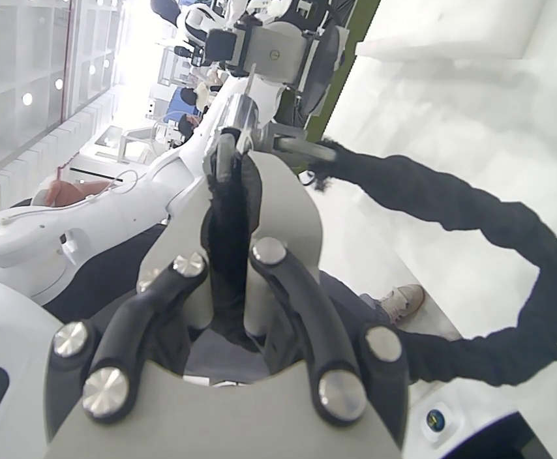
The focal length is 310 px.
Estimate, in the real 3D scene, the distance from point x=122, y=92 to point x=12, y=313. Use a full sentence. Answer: The straight-line distance between point x=122, y=92 and point x=12, y=313 is 7278mm.
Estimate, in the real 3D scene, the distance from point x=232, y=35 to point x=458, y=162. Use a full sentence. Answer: The straight-line distance between point x=232, y=35 and point x=458, y=162 is 276mm.
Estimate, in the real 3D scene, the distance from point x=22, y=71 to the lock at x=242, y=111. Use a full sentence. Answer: The straight-line distance between point x=22, y=71 and the lock at x=242, y=111 is 6506mm.
